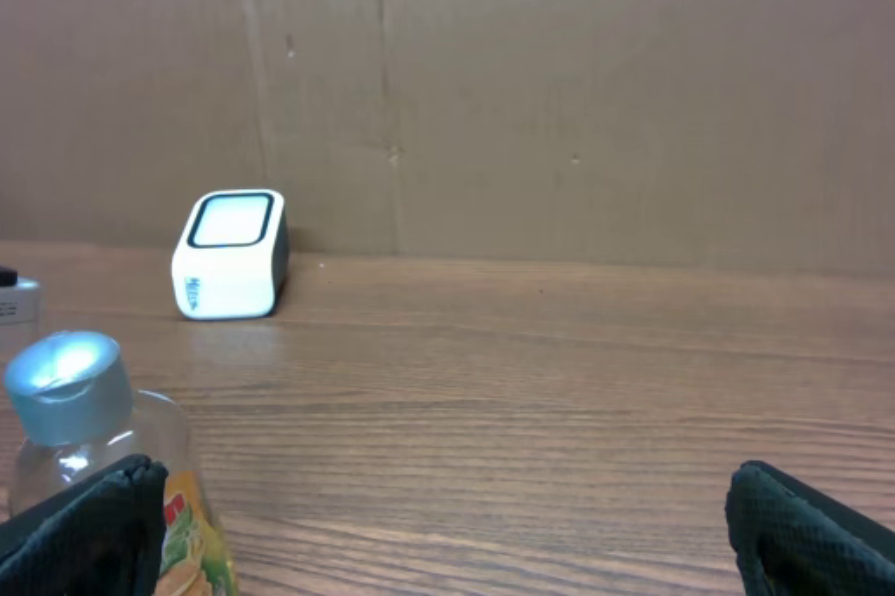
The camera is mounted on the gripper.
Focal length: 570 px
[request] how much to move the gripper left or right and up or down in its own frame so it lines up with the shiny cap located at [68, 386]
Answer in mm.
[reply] left 121 mm; down 31 mm
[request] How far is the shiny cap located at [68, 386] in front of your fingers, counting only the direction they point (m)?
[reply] 0.071 m
